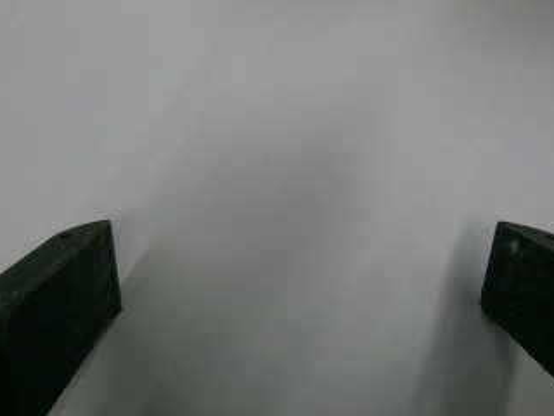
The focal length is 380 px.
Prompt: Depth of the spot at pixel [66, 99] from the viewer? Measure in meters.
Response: 0.119 m

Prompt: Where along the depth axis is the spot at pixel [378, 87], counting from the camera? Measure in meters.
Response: 0.124 m

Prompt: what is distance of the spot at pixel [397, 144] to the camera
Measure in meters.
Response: 0.116 m

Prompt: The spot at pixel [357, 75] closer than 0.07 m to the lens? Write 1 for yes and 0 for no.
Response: 0

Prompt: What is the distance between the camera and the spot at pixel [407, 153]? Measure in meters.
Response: 0.115 m

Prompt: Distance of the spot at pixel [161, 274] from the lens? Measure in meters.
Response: 0.098 m

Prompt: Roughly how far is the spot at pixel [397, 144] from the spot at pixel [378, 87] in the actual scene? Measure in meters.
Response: 0.022 m

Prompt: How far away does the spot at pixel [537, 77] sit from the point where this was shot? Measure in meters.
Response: 0.127 m

